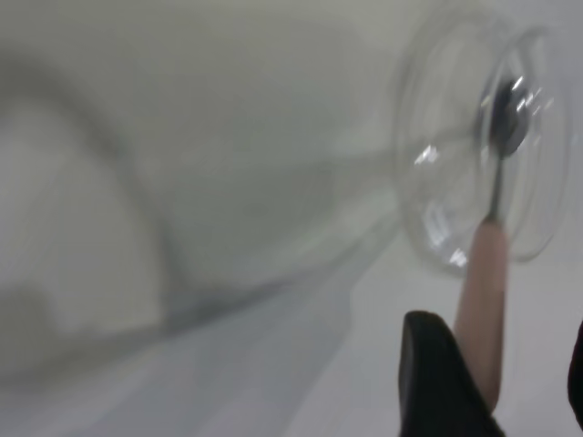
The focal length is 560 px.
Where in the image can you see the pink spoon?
(482, 291)

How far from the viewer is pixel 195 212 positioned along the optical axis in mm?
124

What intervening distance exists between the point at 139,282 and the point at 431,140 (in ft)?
0.372

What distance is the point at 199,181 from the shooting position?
0.404 feet

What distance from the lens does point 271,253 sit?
0.467 feet

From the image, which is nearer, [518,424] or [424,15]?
[424,15]

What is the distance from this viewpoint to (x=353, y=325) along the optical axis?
168 mm

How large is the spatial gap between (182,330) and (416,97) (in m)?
0.106

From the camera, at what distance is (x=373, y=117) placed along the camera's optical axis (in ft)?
0.541

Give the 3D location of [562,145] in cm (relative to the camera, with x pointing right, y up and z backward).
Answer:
(12.7, 3.9, -27.1)

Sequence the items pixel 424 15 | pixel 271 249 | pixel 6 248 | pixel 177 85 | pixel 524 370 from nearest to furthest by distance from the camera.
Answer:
1. pixel 6 248
2. pixel 177 85
3. pixel 271 249
4. pixel 424 15
5. pixel 524 370

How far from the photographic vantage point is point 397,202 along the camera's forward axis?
0.587 ft

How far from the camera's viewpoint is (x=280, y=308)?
0.146m

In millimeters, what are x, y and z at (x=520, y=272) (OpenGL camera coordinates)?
(99, -21, -251)

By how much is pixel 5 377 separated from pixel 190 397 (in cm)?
4.1

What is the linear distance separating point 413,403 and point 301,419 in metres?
0.072

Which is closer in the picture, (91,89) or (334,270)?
(91,89)

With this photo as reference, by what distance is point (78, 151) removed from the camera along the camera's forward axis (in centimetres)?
10.3
